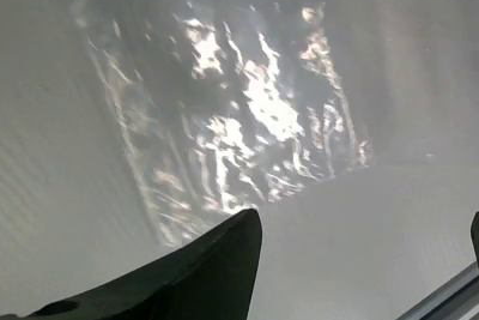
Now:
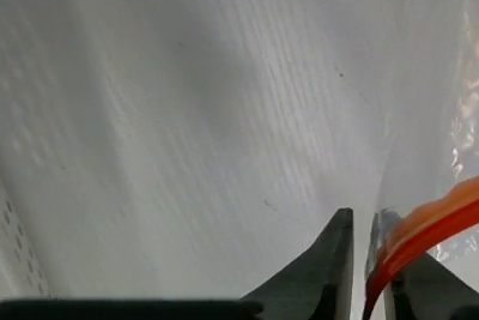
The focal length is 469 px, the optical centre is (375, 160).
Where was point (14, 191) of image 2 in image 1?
out of view
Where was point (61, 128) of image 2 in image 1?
out of view
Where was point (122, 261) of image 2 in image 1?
out of view
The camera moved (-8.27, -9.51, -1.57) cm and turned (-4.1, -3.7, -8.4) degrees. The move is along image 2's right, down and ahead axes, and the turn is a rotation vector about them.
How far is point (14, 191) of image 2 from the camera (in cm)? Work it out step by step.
Same point in image 1: out of view, so can't triangulate
Estimated depth ~ 19.2 cm
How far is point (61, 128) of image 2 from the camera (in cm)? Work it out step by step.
Same point in image 1: out of view, so can't triangulate
Estimated depth ~ 19.1 cm
